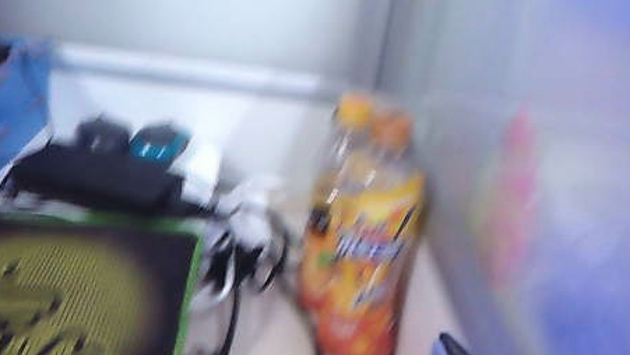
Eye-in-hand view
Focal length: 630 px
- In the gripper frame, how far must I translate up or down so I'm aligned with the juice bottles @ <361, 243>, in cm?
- down 28.4 centimetres
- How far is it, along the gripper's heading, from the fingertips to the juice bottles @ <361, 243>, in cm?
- roughly 30.1 centimetres
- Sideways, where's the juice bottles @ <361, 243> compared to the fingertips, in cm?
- right 9.0 centimetres
